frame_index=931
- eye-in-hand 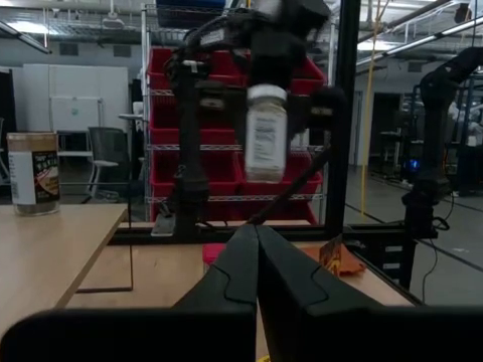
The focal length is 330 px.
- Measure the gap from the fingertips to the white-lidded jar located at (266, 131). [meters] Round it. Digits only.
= 0.29
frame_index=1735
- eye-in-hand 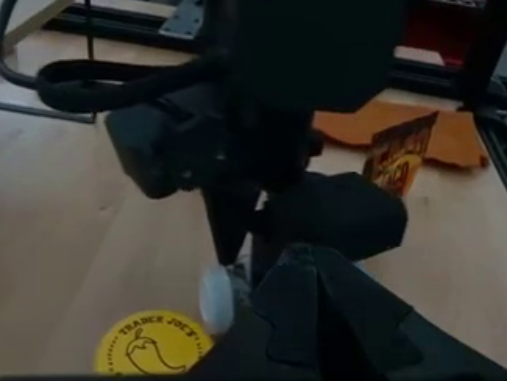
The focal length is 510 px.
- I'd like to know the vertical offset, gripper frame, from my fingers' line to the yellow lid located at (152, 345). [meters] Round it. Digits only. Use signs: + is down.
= 0.08
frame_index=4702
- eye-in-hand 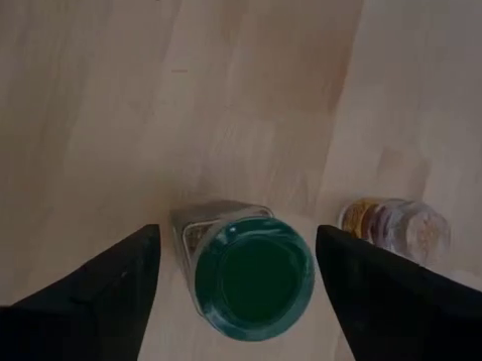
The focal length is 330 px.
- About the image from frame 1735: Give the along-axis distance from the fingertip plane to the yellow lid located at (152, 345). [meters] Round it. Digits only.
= 0.07
